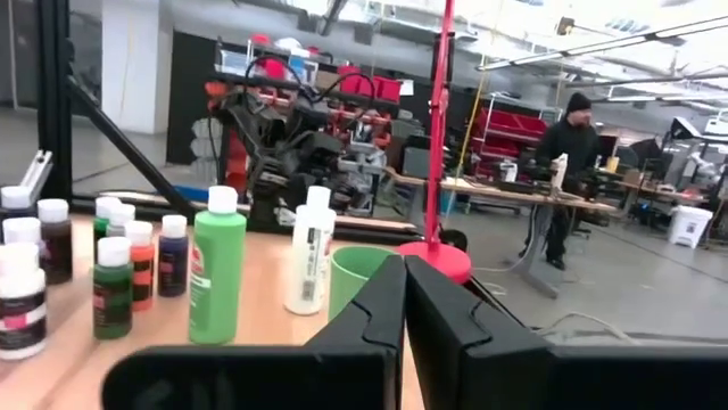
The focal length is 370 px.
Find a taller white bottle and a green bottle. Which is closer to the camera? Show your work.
Taller white bottle: at (307, 280), depth: about 45.8 cm
Green bottle: at (221, 223), depth: about 35.8 cm
Comparison: 35.8 < 45.8
Closer to the camera: green bottle
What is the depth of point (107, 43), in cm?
428.1
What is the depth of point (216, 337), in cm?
38.5
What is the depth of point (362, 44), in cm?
472.3
